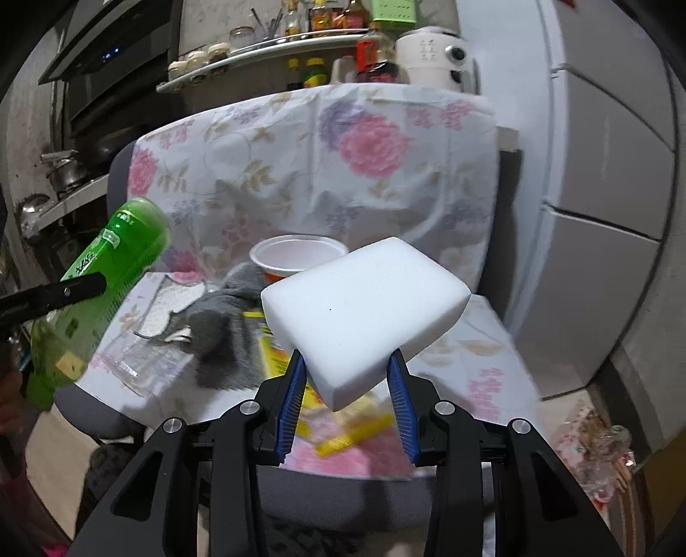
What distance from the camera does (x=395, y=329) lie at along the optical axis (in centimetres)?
11.9

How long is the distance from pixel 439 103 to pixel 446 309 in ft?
1.29

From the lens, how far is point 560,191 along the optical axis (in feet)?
1.03

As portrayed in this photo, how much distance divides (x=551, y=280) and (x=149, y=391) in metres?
0.68

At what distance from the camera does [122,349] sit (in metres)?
0.31

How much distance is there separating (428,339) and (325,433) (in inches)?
6.03

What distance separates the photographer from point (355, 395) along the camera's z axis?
0.375 feet

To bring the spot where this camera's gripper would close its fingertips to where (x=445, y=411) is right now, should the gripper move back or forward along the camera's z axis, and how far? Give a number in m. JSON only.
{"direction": "back", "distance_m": 0.060}

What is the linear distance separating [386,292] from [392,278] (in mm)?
12

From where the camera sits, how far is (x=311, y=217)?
429mm

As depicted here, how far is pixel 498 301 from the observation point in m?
0.58

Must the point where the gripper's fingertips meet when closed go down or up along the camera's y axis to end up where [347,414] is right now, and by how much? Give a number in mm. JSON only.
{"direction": "down", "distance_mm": 83}

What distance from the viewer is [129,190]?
42.3 centimetres

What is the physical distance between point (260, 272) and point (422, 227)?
26.4 cm

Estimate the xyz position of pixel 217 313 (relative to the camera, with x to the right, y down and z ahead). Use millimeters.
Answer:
(-147, 25, 278)

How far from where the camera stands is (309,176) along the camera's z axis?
39.8cm

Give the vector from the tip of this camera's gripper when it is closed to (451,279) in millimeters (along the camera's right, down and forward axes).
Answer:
(61, -44, 17)

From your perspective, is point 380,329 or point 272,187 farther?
point 272,187

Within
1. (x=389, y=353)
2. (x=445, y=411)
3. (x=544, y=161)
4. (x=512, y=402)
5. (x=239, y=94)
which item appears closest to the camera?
(x=445, y=411)

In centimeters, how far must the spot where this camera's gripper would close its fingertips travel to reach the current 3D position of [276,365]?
17.4

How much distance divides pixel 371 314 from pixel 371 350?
0.02 metres

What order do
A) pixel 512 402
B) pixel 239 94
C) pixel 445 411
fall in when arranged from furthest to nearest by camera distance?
1. pixel 239 94
2. pixel 512 402
3. pixel 445 411

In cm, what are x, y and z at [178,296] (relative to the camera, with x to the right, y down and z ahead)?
(-27.9, 0.8, 38.0)

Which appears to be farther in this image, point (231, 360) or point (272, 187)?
point (272, 187)

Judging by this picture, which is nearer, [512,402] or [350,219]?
[512,402]

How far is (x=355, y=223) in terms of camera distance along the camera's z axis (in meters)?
0.43

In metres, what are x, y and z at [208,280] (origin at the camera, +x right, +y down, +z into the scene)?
(-0.287, -0.023, 0.500)
